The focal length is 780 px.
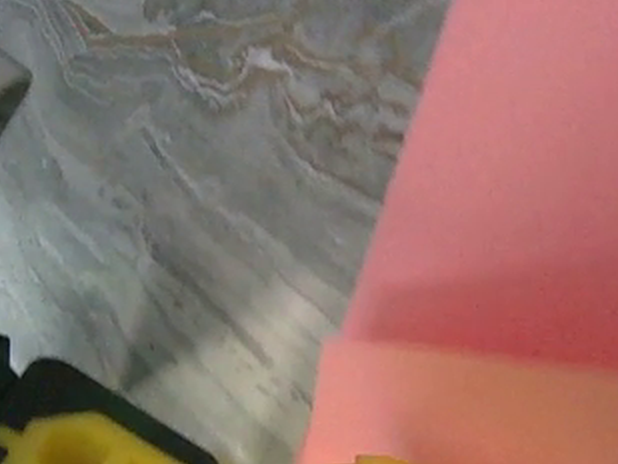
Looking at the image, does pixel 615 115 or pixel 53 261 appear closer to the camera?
pixel 615 115

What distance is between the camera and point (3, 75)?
0.092 m

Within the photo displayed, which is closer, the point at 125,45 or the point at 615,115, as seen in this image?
the point at 615,115

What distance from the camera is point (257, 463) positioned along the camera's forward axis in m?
0.143

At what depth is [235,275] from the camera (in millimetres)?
142

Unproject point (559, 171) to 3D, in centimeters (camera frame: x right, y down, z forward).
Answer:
(3.0, -0.7, 9.3)

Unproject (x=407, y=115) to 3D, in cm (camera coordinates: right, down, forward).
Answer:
(1.4, -1.7, 11.0)

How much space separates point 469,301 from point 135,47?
91mm

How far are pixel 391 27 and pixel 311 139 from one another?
0.023m

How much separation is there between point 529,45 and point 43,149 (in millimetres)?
134

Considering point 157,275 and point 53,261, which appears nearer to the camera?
point 157,275

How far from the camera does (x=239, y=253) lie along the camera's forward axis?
0.141 meters

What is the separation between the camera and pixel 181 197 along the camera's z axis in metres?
0.152

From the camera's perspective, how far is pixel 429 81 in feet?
0.348

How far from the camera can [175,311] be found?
6.21 inches

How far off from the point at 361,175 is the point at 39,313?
11.9 cm

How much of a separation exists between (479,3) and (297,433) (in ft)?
0.250

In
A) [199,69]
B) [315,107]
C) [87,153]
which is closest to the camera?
[315,107]

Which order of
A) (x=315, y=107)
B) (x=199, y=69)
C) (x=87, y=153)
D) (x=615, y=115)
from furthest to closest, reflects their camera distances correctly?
(x=87, y=153), (x=199, y=69), (x=315, y=107), (x=615, y=115)

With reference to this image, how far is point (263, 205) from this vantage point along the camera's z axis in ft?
0.442

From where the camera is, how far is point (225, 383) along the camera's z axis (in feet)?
0.485

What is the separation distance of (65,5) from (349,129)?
0.093 meters

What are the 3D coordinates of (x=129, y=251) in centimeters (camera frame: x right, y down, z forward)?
(-3.8, 0.4, 16.8)
